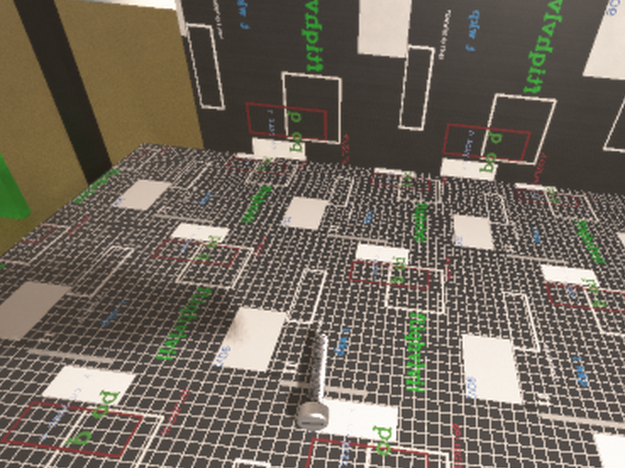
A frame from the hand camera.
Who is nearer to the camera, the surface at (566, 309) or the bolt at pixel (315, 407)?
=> The bolt at pixel (315, 407) sits closer.
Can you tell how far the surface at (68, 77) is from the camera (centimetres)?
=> The camera is 152.7cm from the surface at (68, 77).
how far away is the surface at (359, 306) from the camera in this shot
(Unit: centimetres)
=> 34.5cm from the camera.
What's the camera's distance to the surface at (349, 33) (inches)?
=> 25.1in from the camera.
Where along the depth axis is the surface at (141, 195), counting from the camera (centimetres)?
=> 49.4cm, roughly.
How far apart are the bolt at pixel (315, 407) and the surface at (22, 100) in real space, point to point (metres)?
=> Approximately 2.808m.
